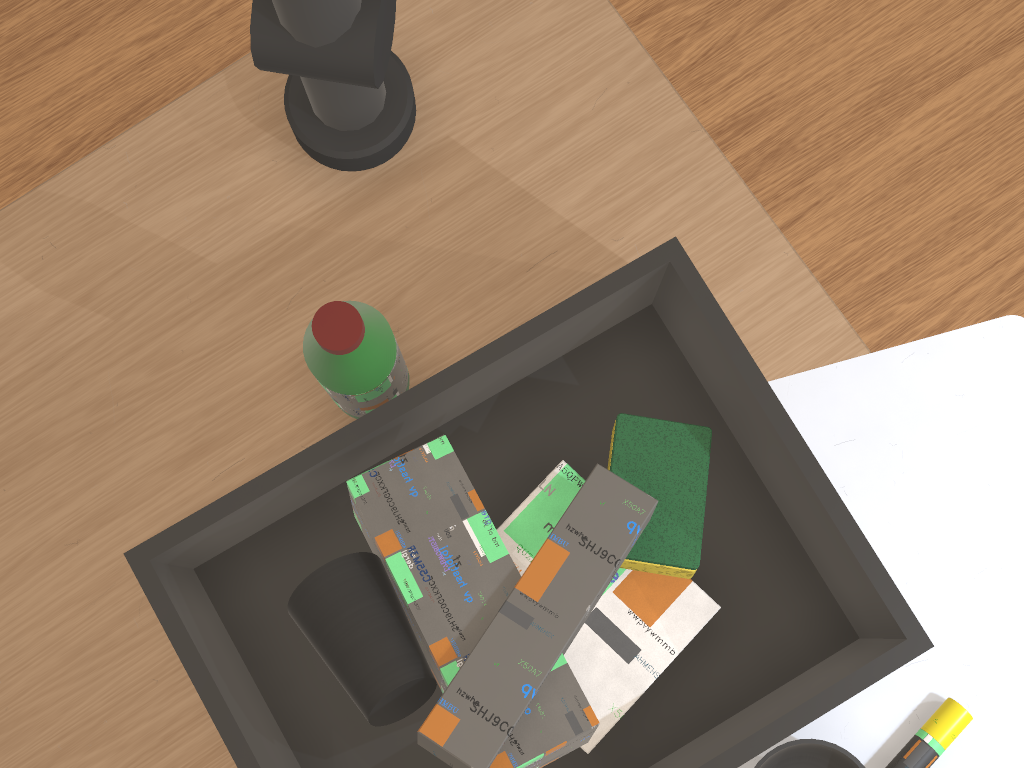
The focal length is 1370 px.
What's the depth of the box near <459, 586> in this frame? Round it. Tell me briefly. Maybe 33 in.
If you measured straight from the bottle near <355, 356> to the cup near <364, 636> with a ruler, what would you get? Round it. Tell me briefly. Just about 7 in.
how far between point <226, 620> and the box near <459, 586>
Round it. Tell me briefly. That's roughly 8 in.
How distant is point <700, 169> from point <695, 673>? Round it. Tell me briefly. Somewhere around 14 in.
